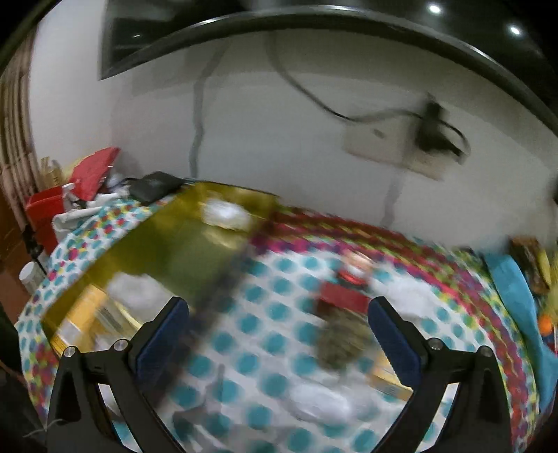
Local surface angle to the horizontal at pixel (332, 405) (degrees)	5°
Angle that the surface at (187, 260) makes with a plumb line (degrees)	88°
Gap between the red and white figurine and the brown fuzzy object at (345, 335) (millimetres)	54mm
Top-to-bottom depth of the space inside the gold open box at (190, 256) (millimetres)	50mm
